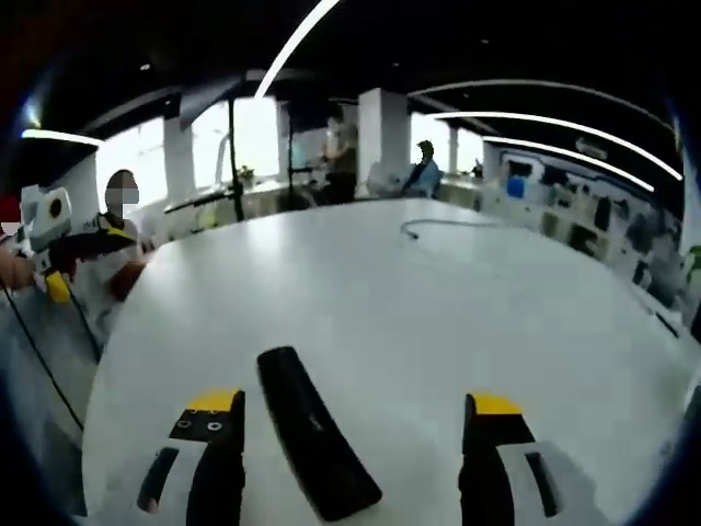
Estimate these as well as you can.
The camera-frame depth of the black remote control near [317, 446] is 11.7 centimeters.
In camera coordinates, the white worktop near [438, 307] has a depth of 27.0 centimeters.
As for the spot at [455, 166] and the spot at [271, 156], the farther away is the spot at [455, 166].
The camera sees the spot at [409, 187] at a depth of 238.2 centimeters.
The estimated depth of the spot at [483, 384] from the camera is 16.6 centimeters.
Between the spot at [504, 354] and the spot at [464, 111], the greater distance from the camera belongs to the spot at [464, 111].
